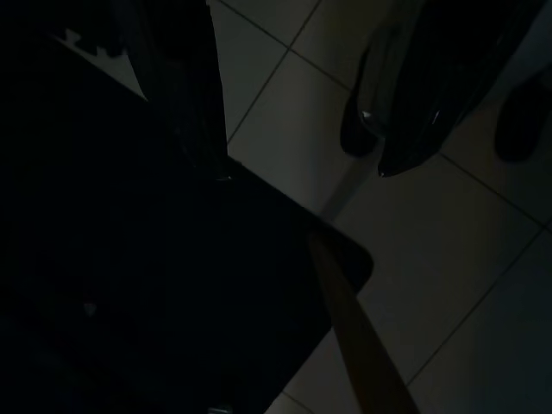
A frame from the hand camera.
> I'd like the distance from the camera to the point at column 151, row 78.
2.8 inches.
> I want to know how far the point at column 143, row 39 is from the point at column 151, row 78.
0.3 inches.
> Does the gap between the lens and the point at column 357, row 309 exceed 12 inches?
Yes.
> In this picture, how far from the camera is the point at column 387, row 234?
26.6 inches.
